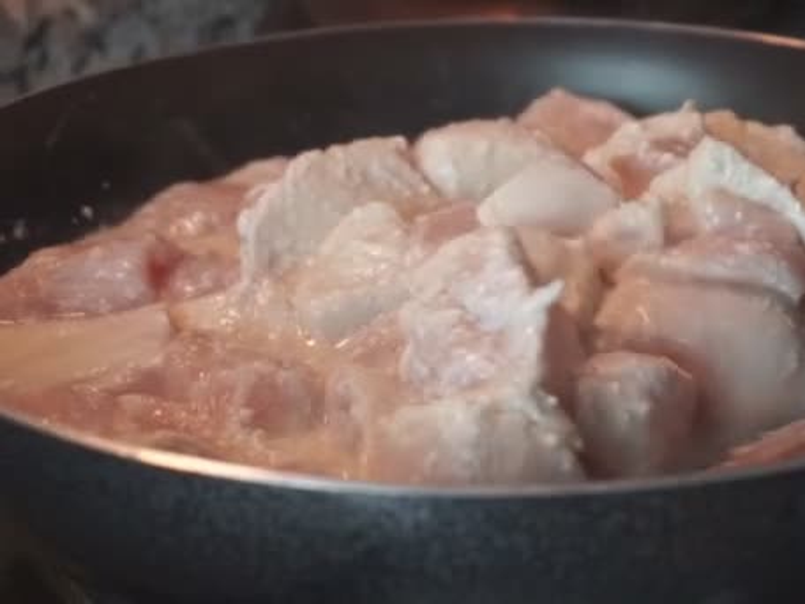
The chicken piece at (473, 377) has a width of 3.9 centimeters.
